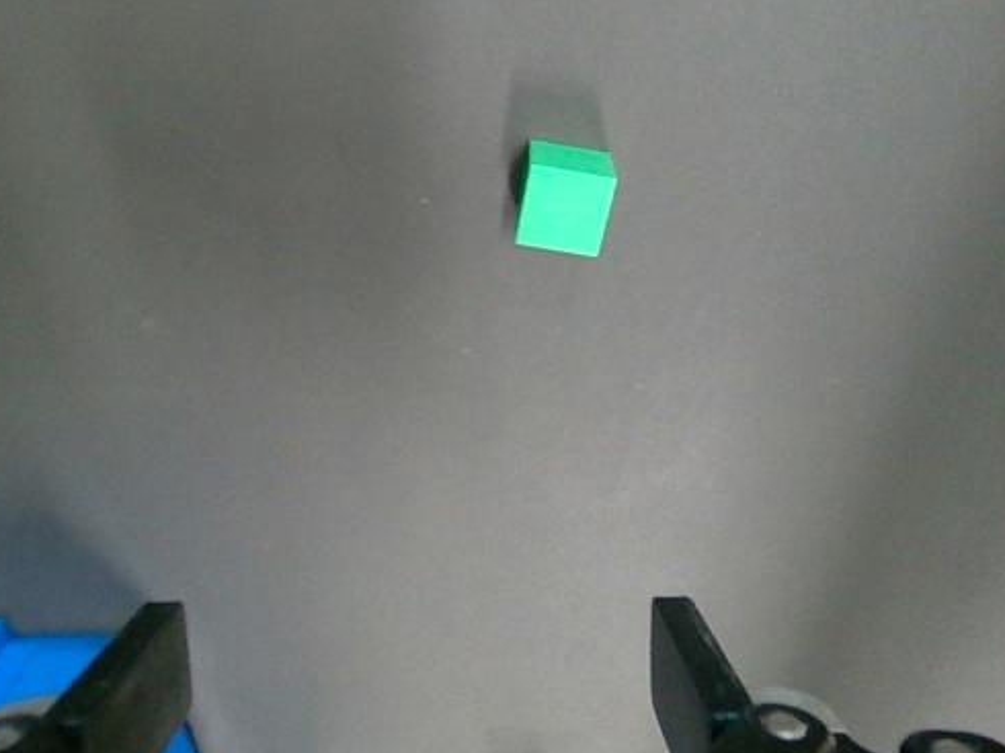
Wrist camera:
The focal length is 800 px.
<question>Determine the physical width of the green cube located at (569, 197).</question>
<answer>approx. 0.036 metres</answer>
